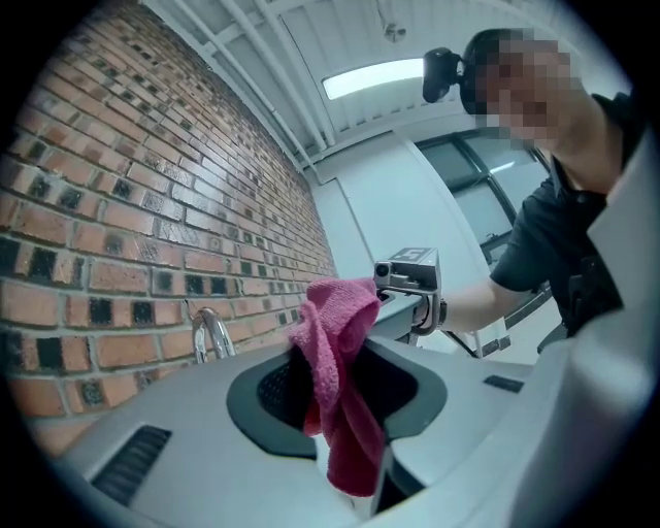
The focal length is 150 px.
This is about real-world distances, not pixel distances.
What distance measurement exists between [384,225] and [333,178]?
0.87 metres

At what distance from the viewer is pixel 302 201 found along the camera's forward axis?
1.32 meters

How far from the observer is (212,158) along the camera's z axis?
0.43 metres

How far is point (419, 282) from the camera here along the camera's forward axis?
0.591 ft

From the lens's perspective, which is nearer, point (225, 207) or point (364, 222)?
point (225, 207)

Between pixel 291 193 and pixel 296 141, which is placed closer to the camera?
pixel 291 193

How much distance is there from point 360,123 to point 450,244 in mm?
1889

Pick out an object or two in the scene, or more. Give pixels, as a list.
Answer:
- cloth [335, 352]
- faucet [208, 333]

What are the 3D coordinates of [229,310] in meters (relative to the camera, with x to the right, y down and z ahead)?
(-0.271, 0.129, 0.355)

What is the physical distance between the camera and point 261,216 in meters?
0.65

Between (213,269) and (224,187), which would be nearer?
(213,269)

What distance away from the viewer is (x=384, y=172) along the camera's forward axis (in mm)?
1591

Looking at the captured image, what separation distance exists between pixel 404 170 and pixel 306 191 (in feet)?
3.73

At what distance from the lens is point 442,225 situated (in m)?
1.32

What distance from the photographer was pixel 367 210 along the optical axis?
62.43 inches

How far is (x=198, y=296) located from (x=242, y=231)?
290mm

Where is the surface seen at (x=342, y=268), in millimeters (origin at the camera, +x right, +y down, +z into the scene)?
(108, 66, 1571)

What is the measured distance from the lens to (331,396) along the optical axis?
0.07 meters
